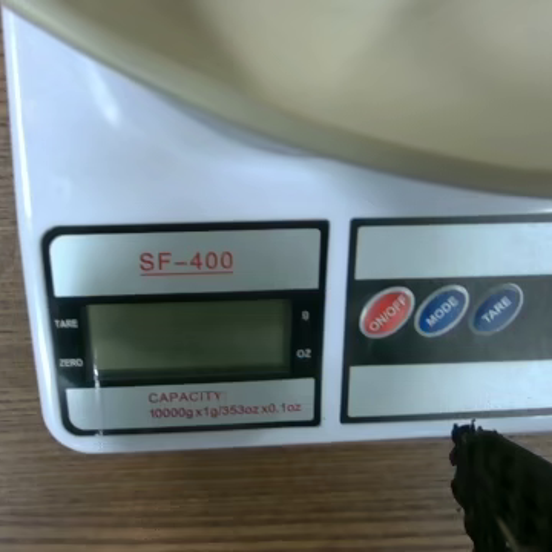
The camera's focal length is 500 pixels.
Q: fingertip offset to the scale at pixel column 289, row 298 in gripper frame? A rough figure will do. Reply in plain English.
It needs 14 mm right, 13 mm up and 38 mm forward.
